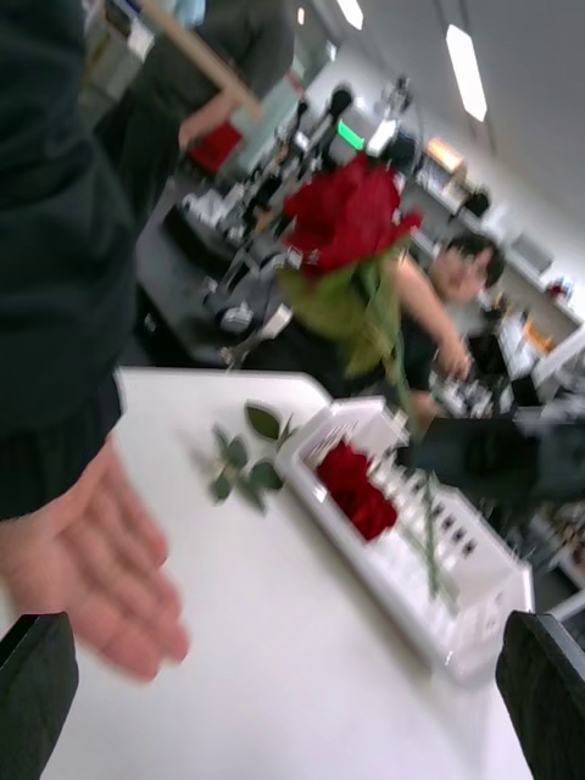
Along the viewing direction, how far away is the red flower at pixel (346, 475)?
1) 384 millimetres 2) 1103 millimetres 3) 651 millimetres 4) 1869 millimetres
3)
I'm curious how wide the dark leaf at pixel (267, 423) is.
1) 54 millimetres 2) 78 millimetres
1)
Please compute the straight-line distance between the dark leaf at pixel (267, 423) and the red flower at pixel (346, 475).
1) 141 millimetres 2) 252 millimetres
1)
